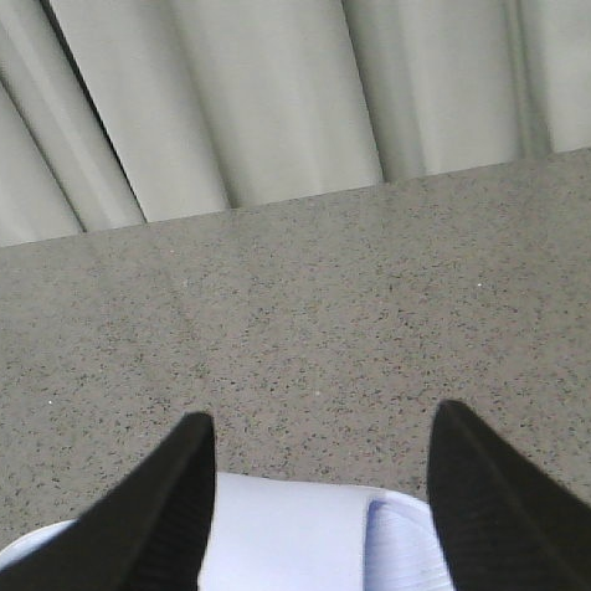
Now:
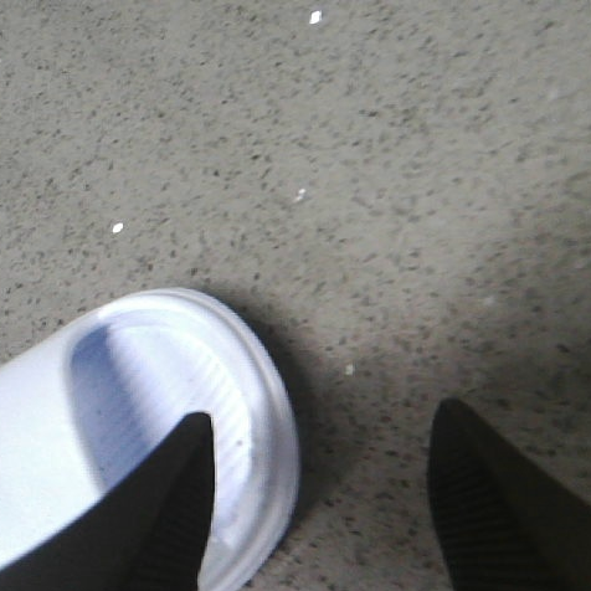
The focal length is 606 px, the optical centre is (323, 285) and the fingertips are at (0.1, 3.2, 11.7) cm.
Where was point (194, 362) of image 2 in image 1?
[432, 561]
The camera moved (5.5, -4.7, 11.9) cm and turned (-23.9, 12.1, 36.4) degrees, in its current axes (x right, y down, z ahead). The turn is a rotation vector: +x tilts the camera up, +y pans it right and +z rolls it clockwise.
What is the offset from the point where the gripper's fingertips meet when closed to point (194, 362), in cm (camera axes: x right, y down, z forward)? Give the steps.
In image 1: (432, 561)
Lens distortion: small
Corrected for the turn = (432, 561) rotated by (23.9, -12.1, -36.4) degrees = (360, 235)
Parallax in x = 360 - 194 = 166 px
Pixels from centre = 360 - 323 = 37 px
Depth = (focal length × move right - pixels from centre × move ahead) / parallax = (606 × 5.5 - 37 × 11.9) / 166 = (3333 - 440.3) / 166 = 2892.7 / 166 = 17.4 cm
Right of the camera = (x - centre x) × depth / focal length = (194 - 323) × 17.4 / 606 = -3.7 cm
Down from the camera = (y - centre y) × depth / focal length = (362 - 285) × 17.4 / 606 = 2.2 cm
From the fingertips = (right, down, depth) - fingertips = (-3.7, 2.2, 17.4) - (0.1, 3.2, 11.7) = (-3.8, -1.0, 5.7) cm
Between the fingers? no
